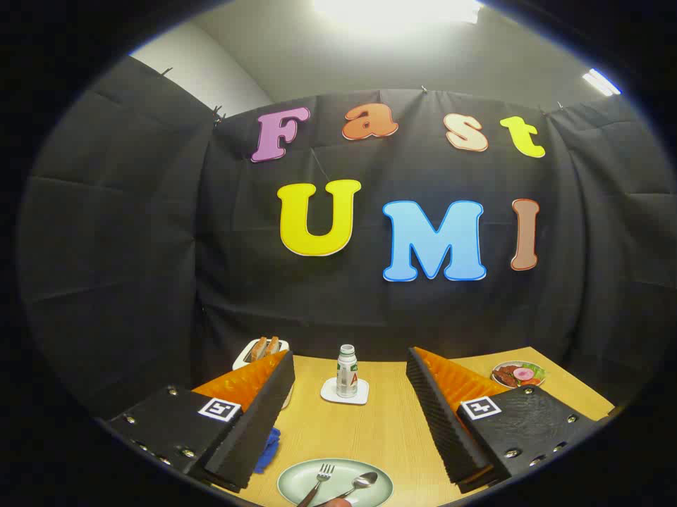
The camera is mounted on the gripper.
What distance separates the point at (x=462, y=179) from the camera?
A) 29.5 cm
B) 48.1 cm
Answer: B) 48.1 cm
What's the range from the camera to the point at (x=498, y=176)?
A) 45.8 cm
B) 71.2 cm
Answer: A) 45.8 cm
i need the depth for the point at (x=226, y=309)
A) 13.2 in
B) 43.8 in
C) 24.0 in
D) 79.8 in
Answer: C) 24.0 in
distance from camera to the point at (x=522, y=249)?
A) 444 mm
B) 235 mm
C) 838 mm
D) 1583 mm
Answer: A) 444 mm
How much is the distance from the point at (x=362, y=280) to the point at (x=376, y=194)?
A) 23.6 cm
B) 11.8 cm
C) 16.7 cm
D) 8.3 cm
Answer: A) 23.6 cm
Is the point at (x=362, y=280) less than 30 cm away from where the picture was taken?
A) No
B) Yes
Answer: A) No
